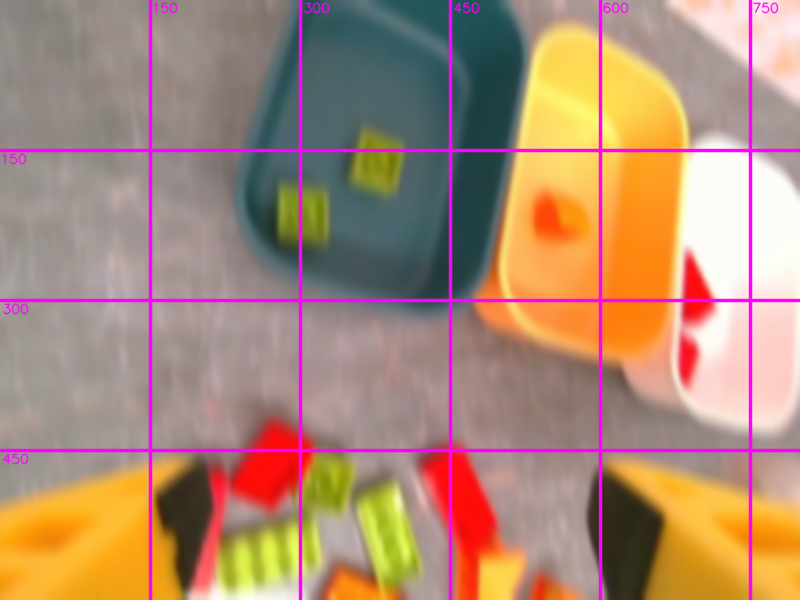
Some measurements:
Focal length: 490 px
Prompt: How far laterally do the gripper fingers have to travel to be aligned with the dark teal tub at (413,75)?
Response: 0.8 cm to the right.

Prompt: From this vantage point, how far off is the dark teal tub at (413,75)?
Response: 38.4 cm.

